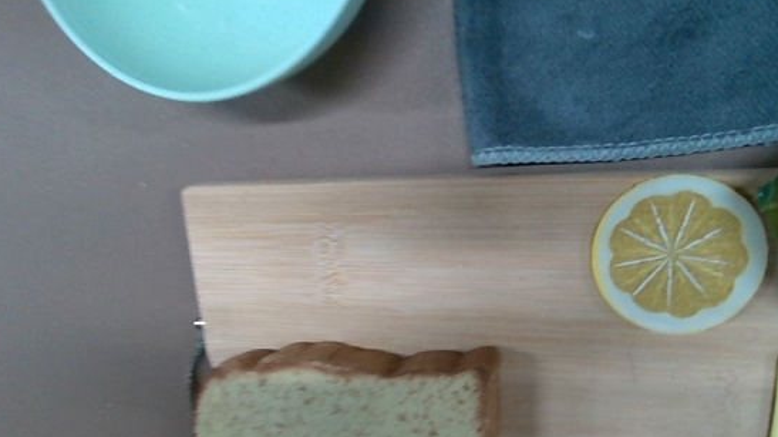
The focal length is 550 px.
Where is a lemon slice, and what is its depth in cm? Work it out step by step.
Pixel: (680, 241)
Edges: (592, 254), (765, 254)
Size in the image = 765 − 592 = 173 px
Actual size ≈ 5.8 cm
Distance = focal length × actual size / size in the image = 550 × 5.8 / 173 = 18.4 cm
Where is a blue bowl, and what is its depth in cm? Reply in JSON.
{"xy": [194, 20], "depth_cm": 21.5}
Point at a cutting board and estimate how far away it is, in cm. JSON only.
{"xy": [649, 422], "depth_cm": 22.0}
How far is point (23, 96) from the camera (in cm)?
26.5
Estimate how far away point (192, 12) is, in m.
0.216
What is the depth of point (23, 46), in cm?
25.7
